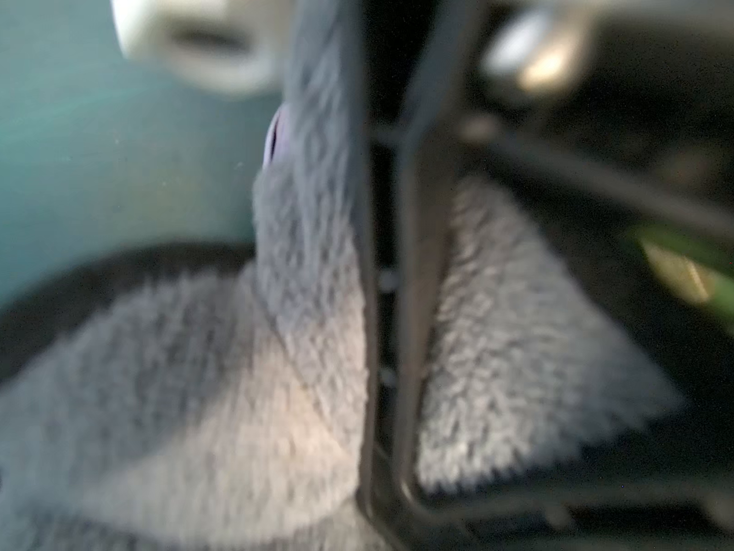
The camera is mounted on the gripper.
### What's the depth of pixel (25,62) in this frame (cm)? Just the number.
10.6

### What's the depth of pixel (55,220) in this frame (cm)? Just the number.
9.6

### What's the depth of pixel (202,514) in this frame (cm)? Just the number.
6.1

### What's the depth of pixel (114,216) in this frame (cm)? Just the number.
10.1

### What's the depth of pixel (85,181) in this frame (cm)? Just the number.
10.1

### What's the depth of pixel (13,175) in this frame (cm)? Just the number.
9.6

